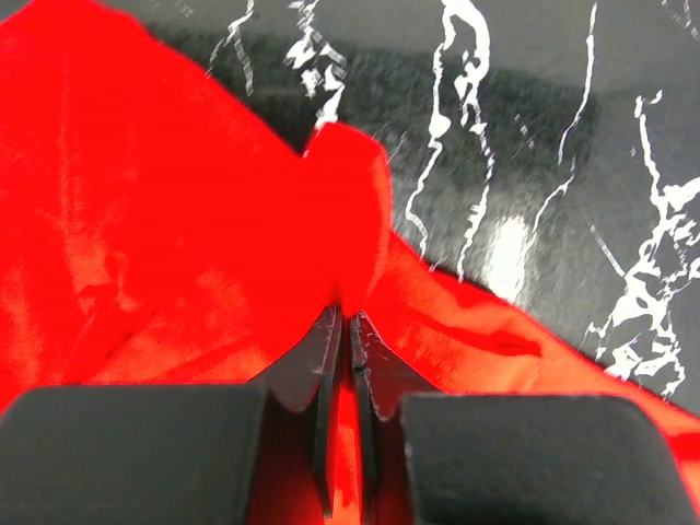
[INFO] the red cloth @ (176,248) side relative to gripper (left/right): left
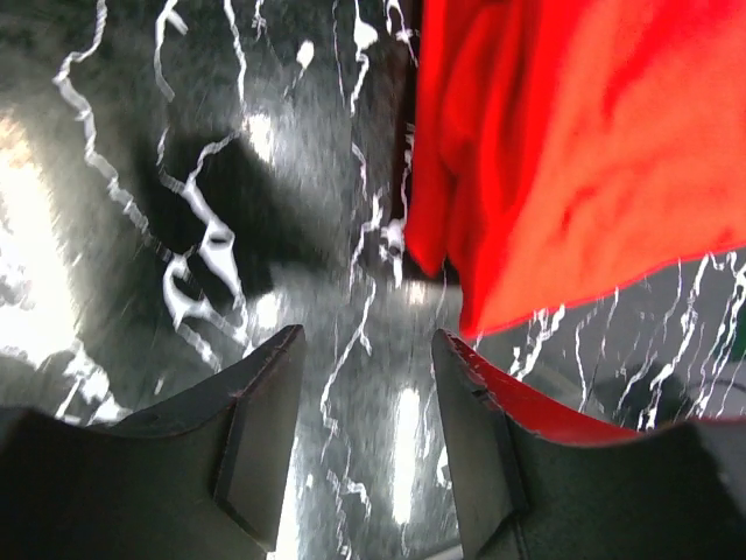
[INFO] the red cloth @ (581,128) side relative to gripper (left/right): right
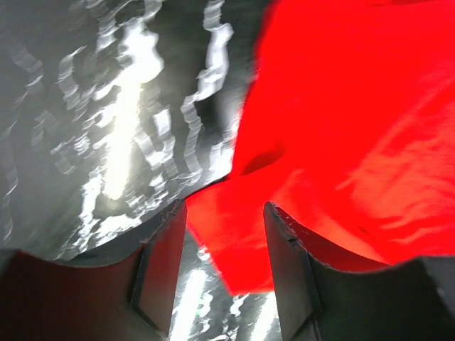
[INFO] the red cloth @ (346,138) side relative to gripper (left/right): right
